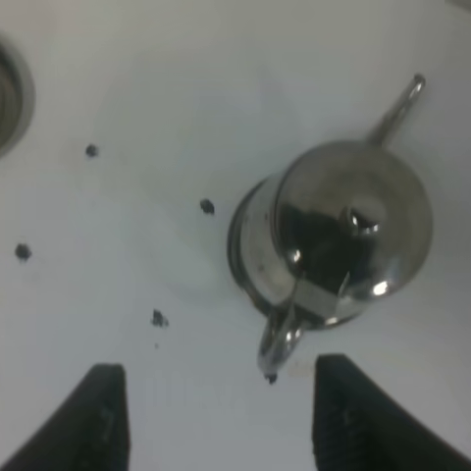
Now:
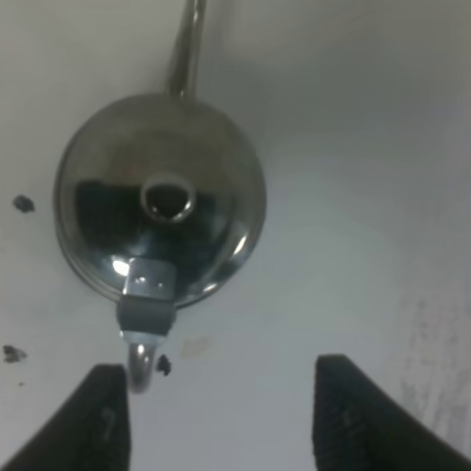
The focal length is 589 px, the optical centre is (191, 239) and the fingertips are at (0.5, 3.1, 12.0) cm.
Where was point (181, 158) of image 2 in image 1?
[380, 193]
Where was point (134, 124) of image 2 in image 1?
[350, 159]
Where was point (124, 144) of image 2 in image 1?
[339, 172]
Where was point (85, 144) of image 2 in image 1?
[310, 164]
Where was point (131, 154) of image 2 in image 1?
[345, 180]
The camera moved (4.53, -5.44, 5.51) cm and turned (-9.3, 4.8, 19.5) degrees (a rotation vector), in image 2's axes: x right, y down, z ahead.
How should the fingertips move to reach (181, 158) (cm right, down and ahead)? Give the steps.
Same point in image 1: (380, 193)
Lens distortion: small
Without the rotation = (380, 193) rotated by (9.3, -4.8, -19.5) degrees = (291, 45)
Disparity in y = 45 - 158 = -113 px
Pixels from centre = 45 - 239 = -194 px
Depth = (focal length * move down - pixels from centre * move ahead) / disparity = (589 * (-5.44) - (-194) * 5.51) / (-113) = (-3204.16 - (-1068.94)) / (-113) = -2135.22 / (-113) = 18.9 cm
Right of the camera = (x - centre x) * depth / focal length = (181 - 191) * 18.9 / 589 = -0.3 cm
Down from the camera = (y - centre y) * depth / focal length = (158 - 239) * 18.9 / 589 = -2.6 cm
From the fingertips = (right, down, depth) - fingertips = (-0.3, -2.6, 18.9) - (0.5, 3.1, 12.0) = (-0.8, -5.7, 6.9) cm
If I closed now, would that point be between the fingertips? no
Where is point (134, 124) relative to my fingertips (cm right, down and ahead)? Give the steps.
Same point in image 1: (350, 159)
Lens distortion: small
Without the rotation = (350, 159) rotated by (9.3, -4.8, -19.5) degrees = (252, 20)
Disparity in x = 252 - 134 = 118 px
Pixels from centre = 252 - 191 = 61 px
Depth = (focal length * move right - pixels from centre * move ahead) / disparity = (589 * 4.53 - 61 * 5.51) / 118 = (2668.17 - 336.11) / 118 = 2332.06 / 118 = 19.8 cm
Right of the camera = (x - centre x) * depth / focal length = (134 - 191) * 19.8 / 589 = -1.9 cm
Down from the camera = (y - centre y) * depth / focal length = (124 - 239) * 19.8 / 589 = -3.9 cm
From the fingertips = (right, down, depth) - fingertips = (-1.9, -3.9, 19.8) - (0.5, 3.1, 12.0) = (-2.4, -7.0, 7.8) cm
If I closed now, would that point be between the fingertips? no
